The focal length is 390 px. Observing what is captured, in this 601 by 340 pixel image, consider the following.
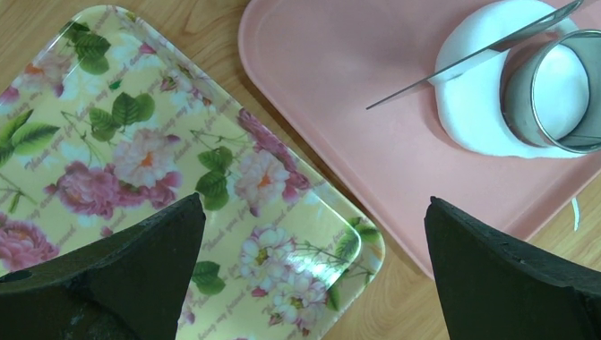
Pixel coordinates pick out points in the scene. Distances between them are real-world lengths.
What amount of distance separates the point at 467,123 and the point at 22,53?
246 mm

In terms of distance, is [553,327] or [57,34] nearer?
[553,327]

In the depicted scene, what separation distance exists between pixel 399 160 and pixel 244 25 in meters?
0.121

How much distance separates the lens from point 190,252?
0.445 feet

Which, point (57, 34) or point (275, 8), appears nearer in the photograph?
point (57, 34)

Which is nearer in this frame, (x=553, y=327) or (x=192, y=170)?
(x=553, y=327)

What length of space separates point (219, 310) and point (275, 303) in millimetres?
33

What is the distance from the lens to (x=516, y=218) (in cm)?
25.3

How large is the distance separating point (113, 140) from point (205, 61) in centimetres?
6.6

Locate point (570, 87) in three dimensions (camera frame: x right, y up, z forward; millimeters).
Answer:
(173, 53, 237)

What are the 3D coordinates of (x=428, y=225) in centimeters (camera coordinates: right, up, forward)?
(4.8, -2.1, 14.4)

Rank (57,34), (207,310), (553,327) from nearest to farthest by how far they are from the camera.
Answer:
(553,327) < (57,34) < (207,310)

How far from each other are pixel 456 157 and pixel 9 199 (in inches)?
10.16

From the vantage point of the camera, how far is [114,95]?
0.212 meters

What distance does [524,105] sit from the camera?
0.211 m

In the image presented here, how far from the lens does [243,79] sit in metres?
0.221

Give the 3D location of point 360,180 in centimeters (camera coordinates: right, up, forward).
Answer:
(3.7, -0.6, 23.7)

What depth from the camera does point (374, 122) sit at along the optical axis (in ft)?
0.762

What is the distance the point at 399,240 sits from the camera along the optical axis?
240mm

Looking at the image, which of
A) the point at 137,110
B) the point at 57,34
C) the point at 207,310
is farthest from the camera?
the point at 207,310

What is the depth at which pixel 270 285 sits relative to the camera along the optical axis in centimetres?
23.8

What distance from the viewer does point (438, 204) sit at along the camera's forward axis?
13.5 centimetres
